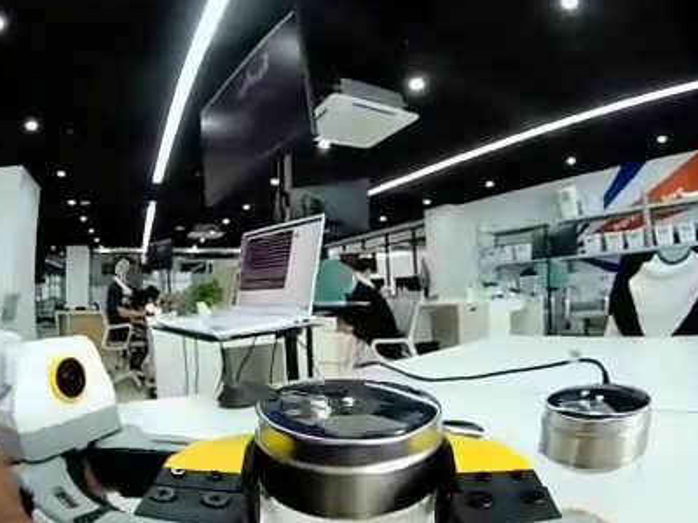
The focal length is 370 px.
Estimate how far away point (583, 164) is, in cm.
447.4
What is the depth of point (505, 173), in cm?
524.0
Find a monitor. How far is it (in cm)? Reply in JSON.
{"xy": [342, 203], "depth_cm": 210.8}
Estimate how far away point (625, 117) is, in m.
3.331
